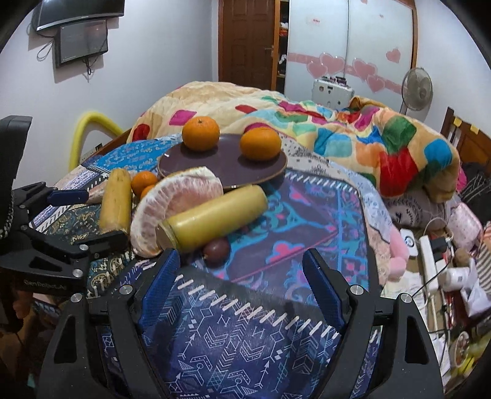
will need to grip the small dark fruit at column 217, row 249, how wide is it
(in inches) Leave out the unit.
1.0

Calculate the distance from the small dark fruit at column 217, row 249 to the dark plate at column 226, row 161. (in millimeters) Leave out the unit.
179

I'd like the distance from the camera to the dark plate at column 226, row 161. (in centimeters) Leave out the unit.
30.2

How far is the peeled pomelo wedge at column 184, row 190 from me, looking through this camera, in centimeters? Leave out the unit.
18.4

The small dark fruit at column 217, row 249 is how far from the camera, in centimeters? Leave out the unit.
16.0

